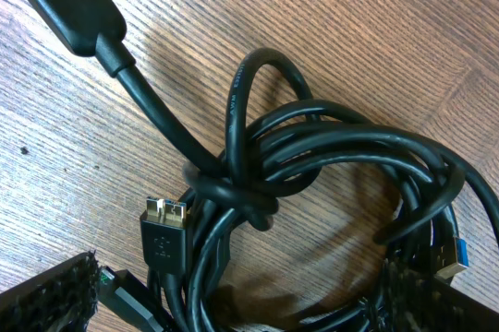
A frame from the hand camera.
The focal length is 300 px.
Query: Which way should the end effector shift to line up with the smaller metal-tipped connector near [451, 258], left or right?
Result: right
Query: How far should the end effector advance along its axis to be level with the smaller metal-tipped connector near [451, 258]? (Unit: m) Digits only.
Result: 0.014
